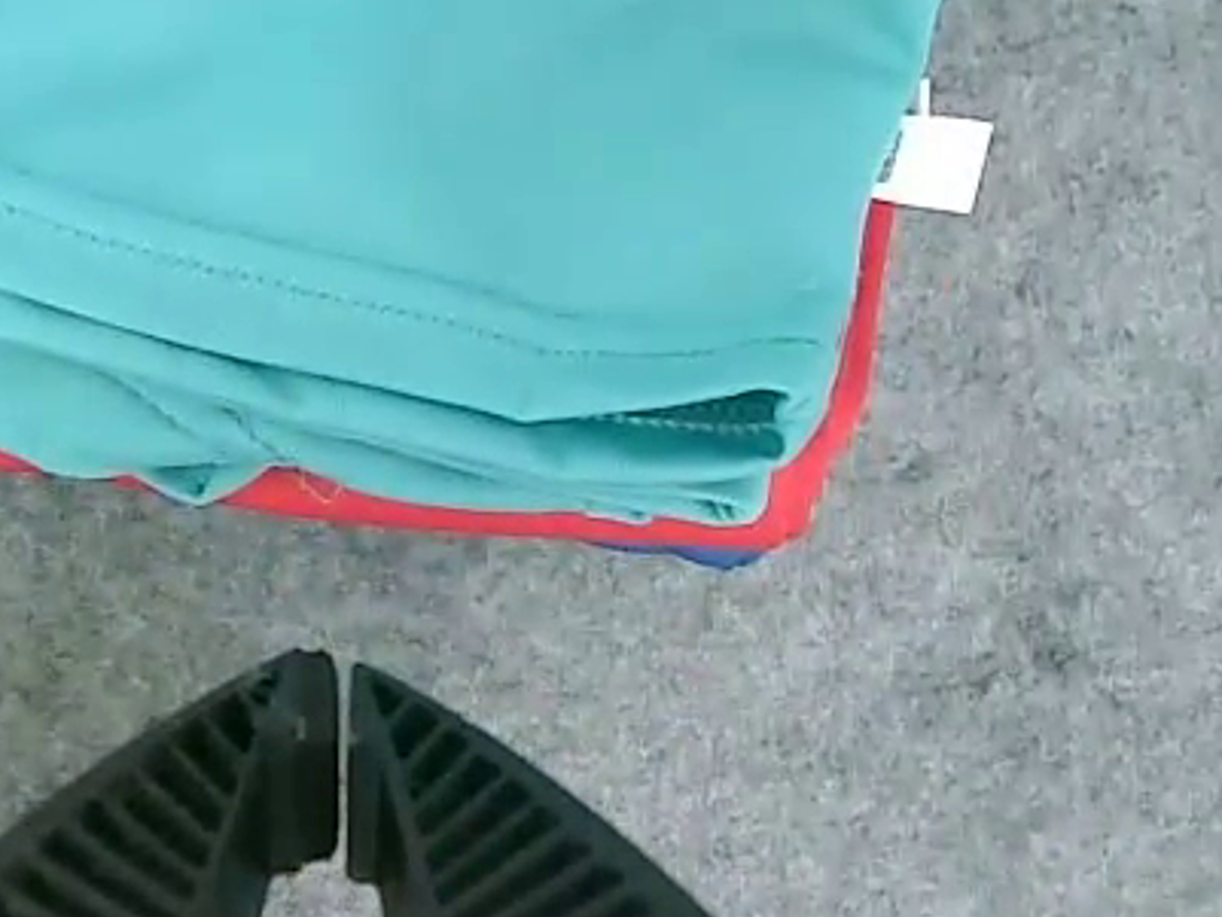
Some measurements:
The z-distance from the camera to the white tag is 7.6 inches.
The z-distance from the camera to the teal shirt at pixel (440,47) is 7.5 inches.
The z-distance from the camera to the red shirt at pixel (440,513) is 9.0 inches.
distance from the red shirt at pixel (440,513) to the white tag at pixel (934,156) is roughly 3.7 inches
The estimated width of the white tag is 0.5 inches.
